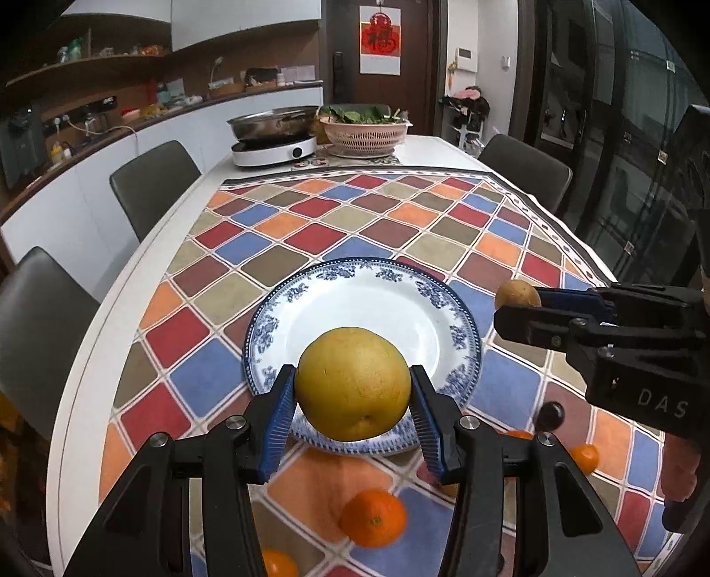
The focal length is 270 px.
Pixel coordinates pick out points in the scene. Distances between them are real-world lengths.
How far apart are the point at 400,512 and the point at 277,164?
76.9 centimetres

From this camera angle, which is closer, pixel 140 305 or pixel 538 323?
pixel 538 323

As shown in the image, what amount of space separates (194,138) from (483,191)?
5.633ft

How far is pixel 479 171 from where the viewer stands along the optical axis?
64.9 centimetres

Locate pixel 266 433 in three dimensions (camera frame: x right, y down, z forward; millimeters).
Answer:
(-26, 40, 73)

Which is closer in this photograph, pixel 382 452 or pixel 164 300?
pixel 382 452

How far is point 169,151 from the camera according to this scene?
65.3cm

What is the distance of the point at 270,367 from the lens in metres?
0.222

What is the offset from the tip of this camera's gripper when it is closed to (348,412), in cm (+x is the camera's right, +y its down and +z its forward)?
(-0.1, 0.5, -3.8)

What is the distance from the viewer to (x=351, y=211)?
17.30 inches

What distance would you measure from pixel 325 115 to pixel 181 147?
51.4 cm

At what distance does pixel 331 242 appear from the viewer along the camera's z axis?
0.369 meters

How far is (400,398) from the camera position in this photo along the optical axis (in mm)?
100

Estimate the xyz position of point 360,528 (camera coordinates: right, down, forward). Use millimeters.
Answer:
(5, 132, 119)

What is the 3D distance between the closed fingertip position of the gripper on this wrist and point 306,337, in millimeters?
129

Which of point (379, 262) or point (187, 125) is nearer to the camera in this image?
point (379, 262)

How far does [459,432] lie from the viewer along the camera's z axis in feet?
0.239

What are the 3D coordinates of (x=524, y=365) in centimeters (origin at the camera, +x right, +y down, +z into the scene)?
(17.0, 6.3, 22.6)

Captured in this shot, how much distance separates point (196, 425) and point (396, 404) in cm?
18.7

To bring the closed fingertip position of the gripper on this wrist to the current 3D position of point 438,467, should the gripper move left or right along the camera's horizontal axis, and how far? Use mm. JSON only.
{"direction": "right", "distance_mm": 25}

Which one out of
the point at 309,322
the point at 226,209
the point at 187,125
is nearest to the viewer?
the point at 309,322

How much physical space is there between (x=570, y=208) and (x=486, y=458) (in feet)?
5.717

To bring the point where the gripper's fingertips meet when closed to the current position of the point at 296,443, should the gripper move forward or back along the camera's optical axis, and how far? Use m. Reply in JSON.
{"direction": "forward", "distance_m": 0.055}

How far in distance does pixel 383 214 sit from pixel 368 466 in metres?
0.370

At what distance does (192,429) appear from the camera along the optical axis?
7.29 inches

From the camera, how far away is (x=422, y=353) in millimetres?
238

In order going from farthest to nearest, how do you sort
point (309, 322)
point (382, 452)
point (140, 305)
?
point (140, 305) > point (309, 322) > point (382, 452)
